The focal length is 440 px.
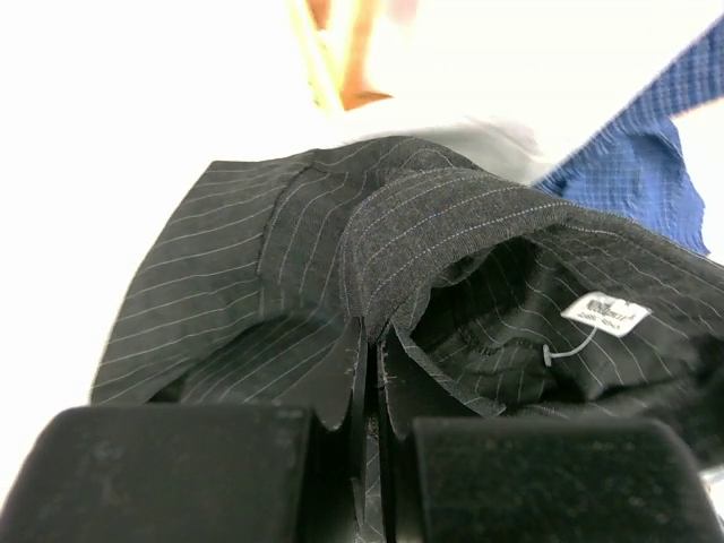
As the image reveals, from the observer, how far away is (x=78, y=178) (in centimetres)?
38.1

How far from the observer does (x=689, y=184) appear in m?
0.47

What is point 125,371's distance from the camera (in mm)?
300

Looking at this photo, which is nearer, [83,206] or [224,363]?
[224,363]

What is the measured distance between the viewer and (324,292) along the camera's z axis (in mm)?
260

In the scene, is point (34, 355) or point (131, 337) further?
point (34, 355)

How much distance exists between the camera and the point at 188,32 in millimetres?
440

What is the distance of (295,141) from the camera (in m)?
0.43

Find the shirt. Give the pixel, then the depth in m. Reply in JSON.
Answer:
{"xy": [430, 226], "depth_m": 0.135}

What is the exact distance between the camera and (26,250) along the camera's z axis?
358 millimetres

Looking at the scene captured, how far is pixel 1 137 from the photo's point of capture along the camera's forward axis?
1.245 feet

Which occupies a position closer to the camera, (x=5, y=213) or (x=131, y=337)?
(x=131, y=337)

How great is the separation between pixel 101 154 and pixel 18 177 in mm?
67

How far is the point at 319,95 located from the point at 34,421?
35.1cm

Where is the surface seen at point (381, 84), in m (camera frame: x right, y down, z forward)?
(0.013, -0.182, 0.425)

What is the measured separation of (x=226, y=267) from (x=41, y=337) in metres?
0.18

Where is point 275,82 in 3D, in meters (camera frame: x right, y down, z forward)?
(-0.093, -0.191, 0.442)

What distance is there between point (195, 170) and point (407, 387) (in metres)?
0.37
